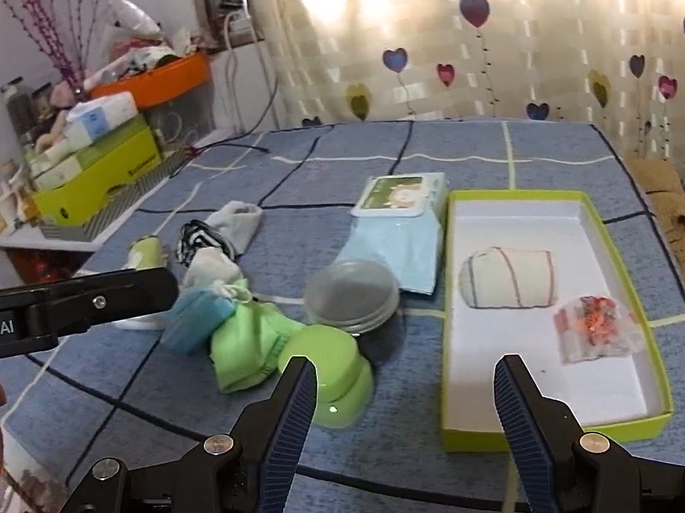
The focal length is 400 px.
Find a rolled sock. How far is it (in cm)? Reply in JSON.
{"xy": [507, 278], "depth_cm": 30.9}
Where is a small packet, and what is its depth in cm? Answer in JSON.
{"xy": [596, 328], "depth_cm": 26.8}
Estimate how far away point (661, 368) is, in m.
0.23
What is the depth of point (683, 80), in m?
0.62
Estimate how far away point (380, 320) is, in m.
0.28
